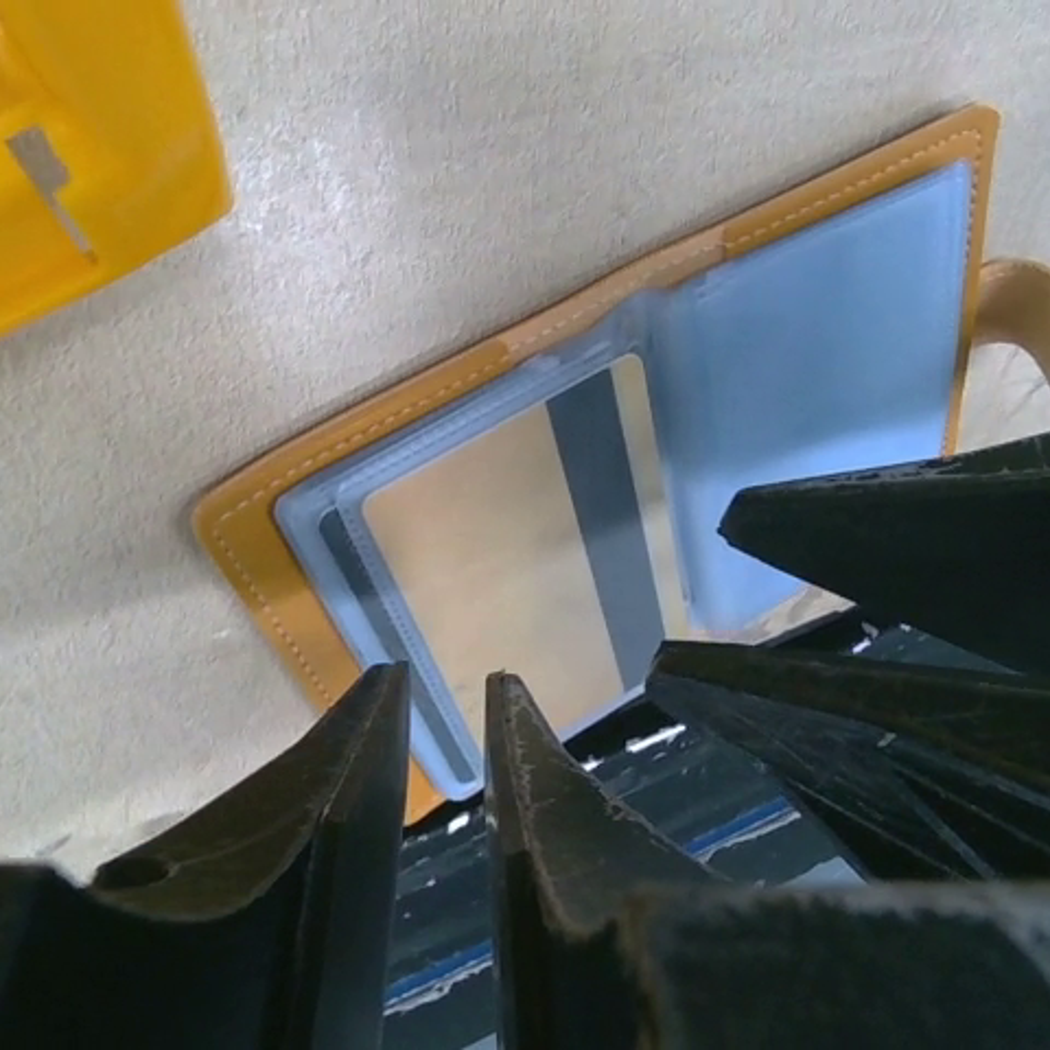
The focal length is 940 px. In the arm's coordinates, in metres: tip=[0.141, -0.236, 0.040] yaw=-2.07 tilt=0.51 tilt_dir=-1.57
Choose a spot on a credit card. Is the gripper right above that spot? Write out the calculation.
Credit card: at (495, 547)
Going straight down, the gripper lands at: (384, 591)
Gap right in the image ≈ 0.022 m
Gap up in the image ≈ 0.003 m
Image right, in the arm's axes = (cos(yaw), sin(yaw)) = (cos(-2.07), sin(-2.07)) = (-0.479, -0.878)
Image up, in the arm's axes = (-sin(yaw), cos(yaw)) = (0.878, -0.479)
Move = gap right · image right + gap up · image up = 0.022 · (-0.479, -0.878) + 0.003 · (0.878, -0.479) = (-0.008, -0.021) m
Goal = tip + move = (0.141, -0.236) + (-0.008, -0.021) = (0.133, -0.257) m
Length of the move = √((-0.008)² + (-0.021)²) = 0.022 m
Lined up (within 0.02 m)? 0.022 ≥ 0.02, so no
